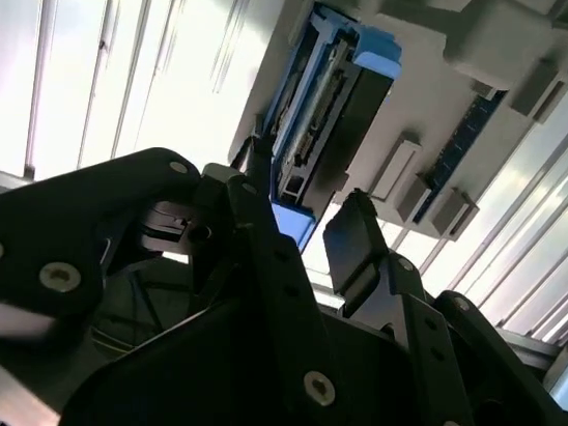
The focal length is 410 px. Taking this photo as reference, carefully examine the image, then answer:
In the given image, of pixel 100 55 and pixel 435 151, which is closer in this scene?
pixel 100 55

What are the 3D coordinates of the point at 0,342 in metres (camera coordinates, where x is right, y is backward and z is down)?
(-0.042, -0.060, 0.019)

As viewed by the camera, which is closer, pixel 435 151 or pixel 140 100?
pixel 140 100

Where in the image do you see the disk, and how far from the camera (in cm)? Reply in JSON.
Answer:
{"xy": [316, 120], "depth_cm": 16.2}

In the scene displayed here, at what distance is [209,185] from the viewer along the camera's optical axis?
114 mm

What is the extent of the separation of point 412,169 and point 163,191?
0.899 ft

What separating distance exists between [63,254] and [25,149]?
315mm

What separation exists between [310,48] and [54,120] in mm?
210

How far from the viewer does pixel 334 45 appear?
168mm

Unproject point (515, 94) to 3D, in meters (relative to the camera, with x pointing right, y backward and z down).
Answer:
(0.173, -0.306, -0.088)

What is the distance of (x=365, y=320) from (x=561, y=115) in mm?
308

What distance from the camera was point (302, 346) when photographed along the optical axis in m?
0.069

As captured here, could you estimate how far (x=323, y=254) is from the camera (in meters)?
0.387

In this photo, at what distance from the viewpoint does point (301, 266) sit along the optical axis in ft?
0.293

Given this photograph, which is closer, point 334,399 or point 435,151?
point 334,399

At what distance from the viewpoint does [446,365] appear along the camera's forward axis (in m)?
0.083

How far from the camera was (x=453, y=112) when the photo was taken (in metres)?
0.313

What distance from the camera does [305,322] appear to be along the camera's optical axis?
7.5 centimetres
